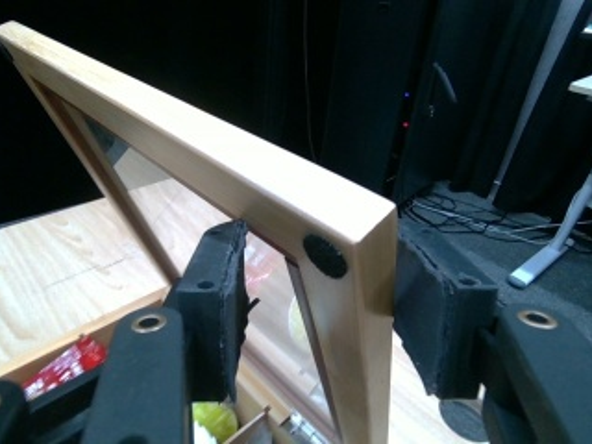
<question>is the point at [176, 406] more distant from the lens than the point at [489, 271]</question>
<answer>Nope</answer>
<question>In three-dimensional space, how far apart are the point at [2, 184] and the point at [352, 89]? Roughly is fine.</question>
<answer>Taking depth into account, the point at [2, 184] and the point at [352, 89] are 1.2 m apart.</answer>
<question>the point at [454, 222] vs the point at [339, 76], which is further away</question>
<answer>Ranking the point at [454, 222] and the point at [339, 76] by depth, the farther comes out as the point at [454, 222].</answer>
